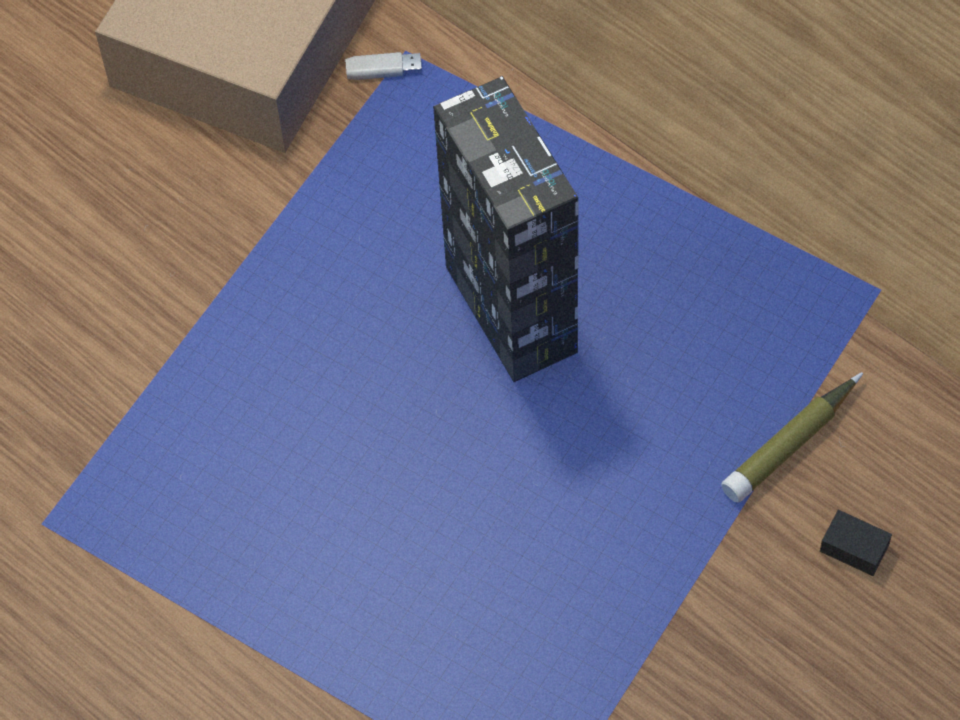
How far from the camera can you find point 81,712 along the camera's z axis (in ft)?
4.970

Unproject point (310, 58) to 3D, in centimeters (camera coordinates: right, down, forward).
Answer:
(-10.6, -18.8, 167.0)

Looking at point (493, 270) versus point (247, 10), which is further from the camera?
point (247, 10)

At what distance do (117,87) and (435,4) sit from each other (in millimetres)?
831

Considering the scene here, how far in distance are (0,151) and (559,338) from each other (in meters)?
0.387

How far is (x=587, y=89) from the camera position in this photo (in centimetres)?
245.8

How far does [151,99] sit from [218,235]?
110 millimetres

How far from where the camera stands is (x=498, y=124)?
148.5cm

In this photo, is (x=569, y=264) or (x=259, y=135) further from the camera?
(x=259, y=135)

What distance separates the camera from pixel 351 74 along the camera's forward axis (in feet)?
5.610

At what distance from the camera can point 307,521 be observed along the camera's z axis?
156.8cm

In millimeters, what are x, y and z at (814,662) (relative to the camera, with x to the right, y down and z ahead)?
(189, 171, 1516)

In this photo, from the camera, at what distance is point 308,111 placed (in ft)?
5.589

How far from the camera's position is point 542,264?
1504 millimetres

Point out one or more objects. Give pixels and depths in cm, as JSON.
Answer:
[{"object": "block", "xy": [855, 542], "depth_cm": 153.4}, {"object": "marker", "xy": [786, 442], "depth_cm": 156.6}]

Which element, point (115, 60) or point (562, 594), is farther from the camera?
point (115, 60)

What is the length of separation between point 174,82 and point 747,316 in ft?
1.267

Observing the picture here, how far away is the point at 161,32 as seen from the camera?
5.461 ft
